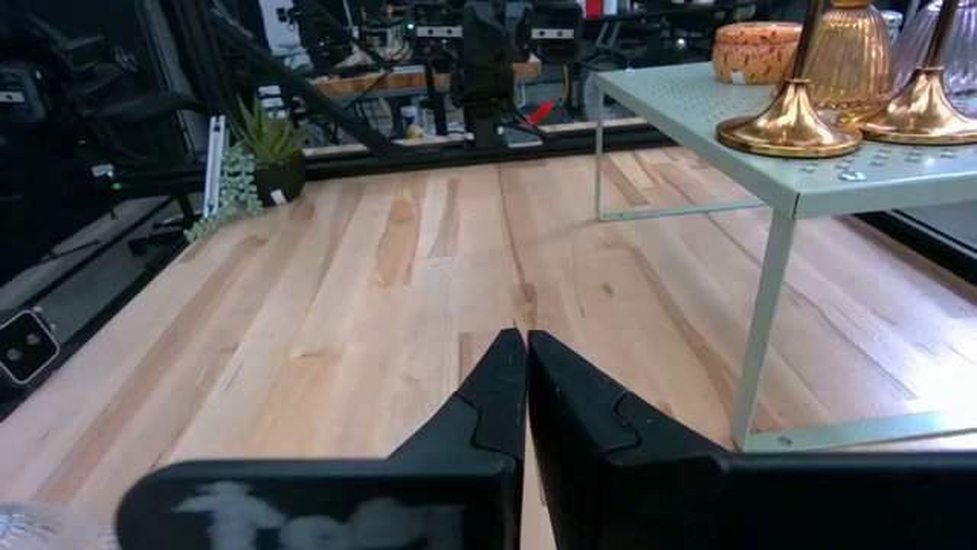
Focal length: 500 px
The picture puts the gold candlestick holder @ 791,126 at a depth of 0.24m.
